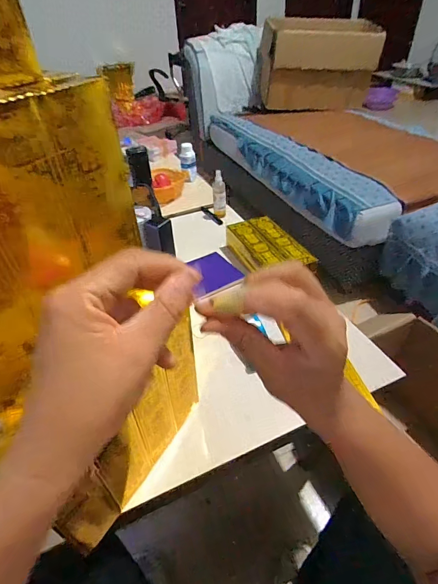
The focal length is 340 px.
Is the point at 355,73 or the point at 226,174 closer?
the point at 355,73

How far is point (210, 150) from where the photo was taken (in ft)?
8.588

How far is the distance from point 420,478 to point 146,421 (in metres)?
0.328

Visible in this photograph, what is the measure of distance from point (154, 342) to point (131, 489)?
413mm

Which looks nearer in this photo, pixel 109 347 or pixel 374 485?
pixel 109 347

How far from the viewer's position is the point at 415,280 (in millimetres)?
1287

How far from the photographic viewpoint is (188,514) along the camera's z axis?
2.880ft

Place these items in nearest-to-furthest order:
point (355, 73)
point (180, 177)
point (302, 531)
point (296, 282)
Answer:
point (296, 282) → point (302, 531) → point (180, 177) → point (355, 73)

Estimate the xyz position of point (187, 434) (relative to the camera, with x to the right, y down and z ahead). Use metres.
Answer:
(-0.053, 0.244, 0.585)

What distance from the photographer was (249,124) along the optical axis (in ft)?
7.318

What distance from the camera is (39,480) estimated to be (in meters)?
0.165

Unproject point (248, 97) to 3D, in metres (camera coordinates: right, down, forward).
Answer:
(0.220, -1.441, 2.536)

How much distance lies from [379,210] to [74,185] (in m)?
1.331

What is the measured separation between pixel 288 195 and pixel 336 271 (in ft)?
1.477

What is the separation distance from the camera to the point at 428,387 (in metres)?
1.012

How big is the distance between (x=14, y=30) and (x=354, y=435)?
39.4 centimetres

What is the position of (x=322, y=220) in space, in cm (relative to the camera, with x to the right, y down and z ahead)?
(45.0, -31.1, 149.3)

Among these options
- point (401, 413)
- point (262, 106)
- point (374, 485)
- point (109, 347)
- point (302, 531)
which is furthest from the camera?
point (262, 106)

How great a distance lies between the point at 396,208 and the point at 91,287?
1462 mm

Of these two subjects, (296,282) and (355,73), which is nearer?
(296,282)

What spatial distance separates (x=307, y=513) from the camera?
36.72 inches

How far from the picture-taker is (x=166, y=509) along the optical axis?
86.5 centimetres

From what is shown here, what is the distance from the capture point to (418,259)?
1259 millimetres
